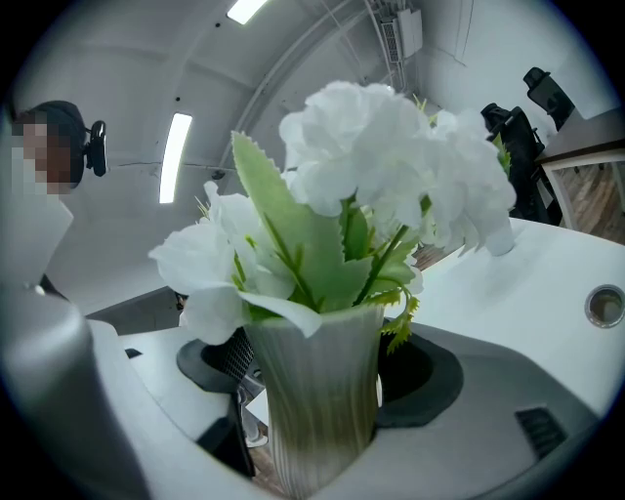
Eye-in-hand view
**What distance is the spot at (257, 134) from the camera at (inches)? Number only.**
90.5

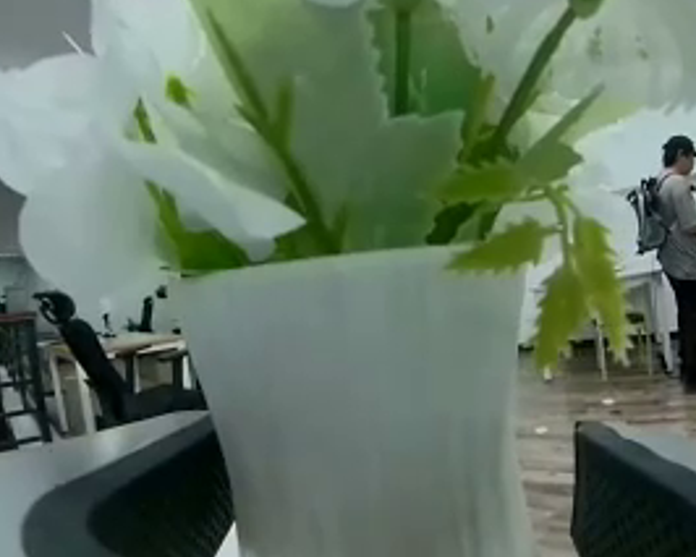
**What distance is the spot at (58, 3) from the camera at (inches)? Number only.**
91.1

